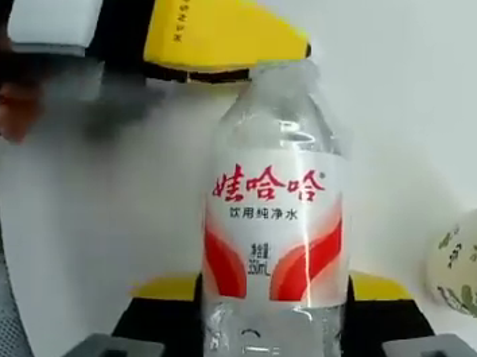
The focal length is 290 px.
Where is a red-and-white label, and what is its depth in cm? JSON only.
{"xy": [274, 247], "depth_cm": 7.7}
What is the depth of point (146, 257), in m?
0.13
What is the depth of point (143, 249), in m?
0.13
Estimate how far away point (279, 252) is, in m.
0.08
